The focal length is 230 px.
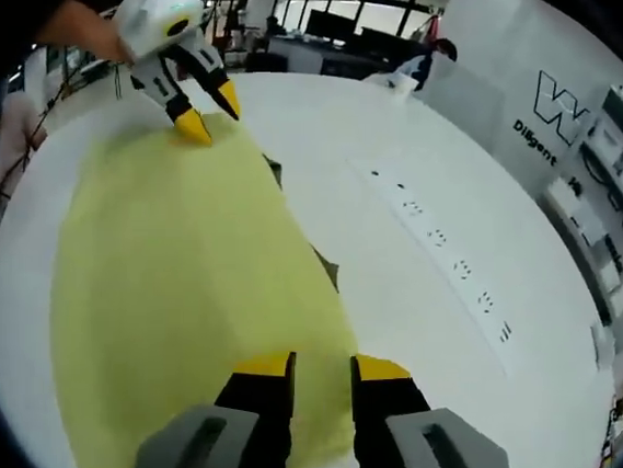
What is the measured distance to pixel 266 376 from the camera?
7.7 centimetres

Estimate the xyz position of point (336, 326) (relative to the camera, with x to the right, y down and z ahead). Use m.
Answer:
(0.015, 0.055, 0.132)

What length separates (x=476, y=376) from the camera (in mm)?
124

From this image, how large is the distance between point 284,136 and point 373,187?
12.9 centimetres

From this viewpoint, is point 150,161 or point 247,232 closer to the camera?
point 247,232

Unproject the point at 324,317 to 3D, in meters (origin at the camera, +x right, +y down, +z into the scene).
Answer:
(0.008, 0.050, 0.134)

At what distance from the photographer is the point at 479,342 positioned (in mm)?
145

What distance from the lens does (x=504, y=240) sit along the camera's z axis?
0.252 metres

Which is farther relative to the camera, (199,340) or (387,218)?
(387,218)

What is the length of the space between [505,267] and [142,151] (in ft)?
1.480

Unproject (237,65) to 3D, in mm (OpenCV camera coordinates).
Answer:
(-1299, -2941, 3086)

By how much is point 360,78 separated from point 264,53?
1.117 meters

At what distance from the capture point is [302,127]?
0.298 m

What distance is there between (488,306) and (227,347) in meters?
0.230

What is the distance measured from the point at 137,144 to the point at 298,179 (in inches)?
7.95

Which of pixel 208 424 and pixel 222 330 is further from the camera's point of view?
pixel 222 330

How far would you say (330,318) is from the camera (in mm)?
134

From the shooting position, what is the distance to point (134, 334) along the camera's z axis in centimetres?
9.8

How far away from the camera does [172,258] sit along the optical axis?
5.36 inches

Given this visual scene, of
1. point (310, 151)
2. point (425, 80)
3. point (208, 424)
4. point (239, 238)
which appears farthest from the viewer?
point (425, 80)

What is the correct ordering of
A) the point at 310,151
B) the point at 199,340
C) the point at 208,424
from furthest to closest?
the point at 310,151, the point at 199,340, the point at 208,424

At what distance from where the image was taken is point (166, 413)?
0.257 ft

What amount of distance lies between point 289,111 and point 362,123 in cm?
12.6
